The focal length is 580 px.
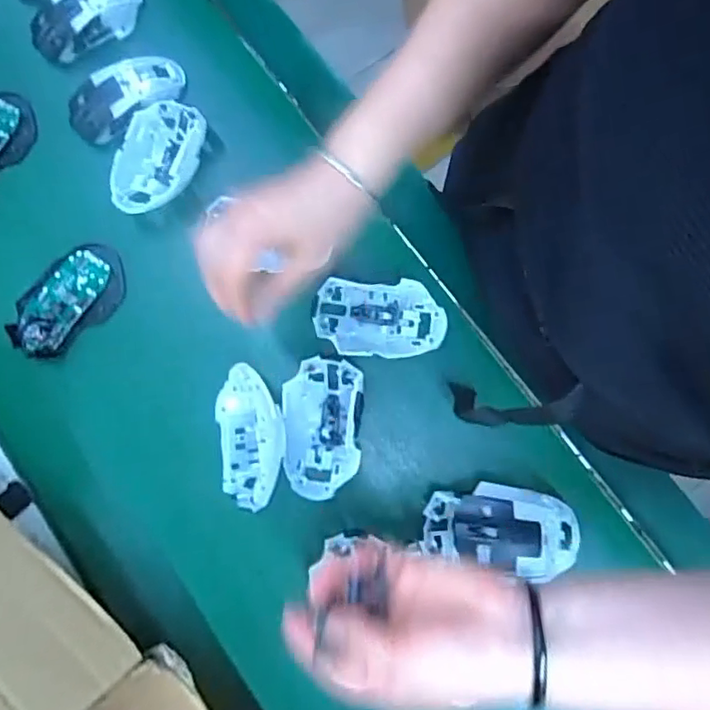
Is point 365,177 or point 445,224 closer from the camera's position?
point 365,177

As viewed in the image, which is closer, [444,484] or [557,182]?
[557,182]

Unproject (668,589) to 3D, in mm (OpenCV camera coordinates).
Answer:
(163, 118, 315)

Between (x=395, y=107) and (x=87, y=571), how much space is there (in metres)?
0.476

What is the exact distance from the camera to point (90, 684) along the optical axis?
1.267 ft

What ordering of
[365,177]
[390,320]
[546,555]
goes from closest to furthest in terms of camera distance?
[365,177] < [546,555] < [390,320]

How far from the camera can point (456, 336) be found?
542 millimetres

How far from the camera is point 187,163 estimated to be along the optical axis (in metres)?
0.534

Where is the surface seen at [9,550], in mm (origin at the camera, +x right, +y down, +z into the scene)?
(-234, 129, 430)

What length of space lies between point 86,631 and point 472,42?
0.441m

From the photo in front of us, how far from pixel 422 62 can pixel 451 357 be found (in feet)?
0.907

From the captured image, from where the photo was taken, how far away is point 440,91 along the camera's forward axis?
34.2 cm

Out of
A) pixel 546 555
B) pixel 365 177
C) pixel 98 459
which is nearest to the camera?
pixel 365 177

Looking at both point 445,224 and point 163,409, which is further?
point 163,409

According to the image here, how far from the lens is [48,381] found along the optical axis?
59.9 cm

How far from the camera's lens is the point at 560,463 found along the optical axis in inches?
21.02

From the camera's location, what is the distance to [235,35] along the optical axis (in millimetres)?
571

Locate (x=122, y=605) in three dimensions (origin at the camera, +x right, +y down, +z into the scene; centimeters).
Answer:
(-19.8, 20.9, 54.4)

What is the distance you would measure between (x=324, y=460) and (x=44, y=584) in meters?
0.214

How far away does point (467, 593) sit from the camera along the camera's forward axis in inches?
13.53

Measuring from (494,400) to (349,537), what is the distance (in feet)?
0.567

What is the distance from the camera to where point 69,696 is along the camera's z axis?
376 millimetres
